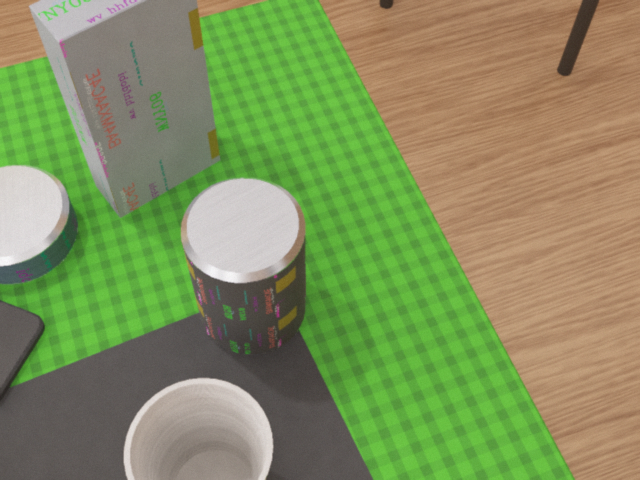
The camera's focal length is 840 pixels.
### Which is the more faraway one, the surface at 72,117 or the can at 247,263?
the surface at 72,117

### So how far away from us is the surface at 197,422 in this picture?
about 0.500m

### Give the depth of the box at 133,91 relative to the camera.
about 0.536m

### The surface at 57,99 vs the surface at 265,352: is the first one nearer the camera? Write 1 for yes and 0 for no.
0

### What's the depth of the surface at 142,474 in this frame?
about 0.460m

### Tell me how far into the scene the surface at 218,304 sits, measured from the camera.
about 0.508m

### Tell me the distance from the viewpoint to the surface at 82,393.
about 0.553m

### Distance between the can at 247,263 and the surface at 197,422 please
about 0.103m

